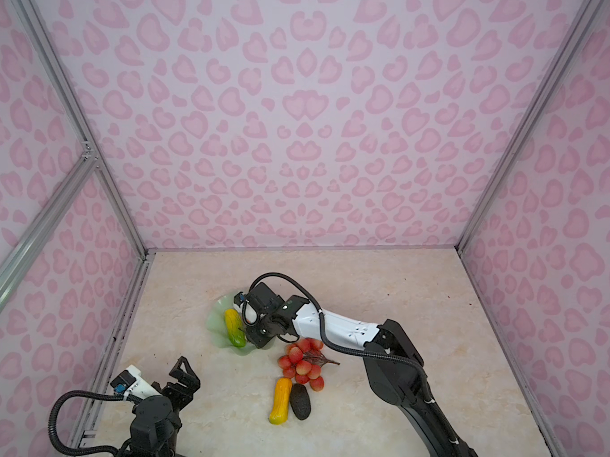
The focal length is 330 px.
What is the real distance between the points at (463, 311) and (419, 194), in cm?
40.0
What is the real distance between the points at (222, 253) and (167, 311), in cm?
29.3
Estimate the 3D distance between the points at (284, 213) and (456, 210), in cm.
58.8
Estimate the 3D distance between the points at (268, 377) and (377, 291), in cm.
45.7
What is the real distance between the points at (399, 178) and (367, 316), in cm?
44.8
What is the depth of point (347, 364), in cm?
95.0
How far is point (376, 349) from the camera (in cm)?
56.4
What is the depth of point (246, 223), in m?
1.188
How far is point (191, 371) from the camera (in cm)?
71.7
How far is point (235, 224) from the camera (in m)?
1.187
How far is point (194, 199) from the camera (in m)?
1.108
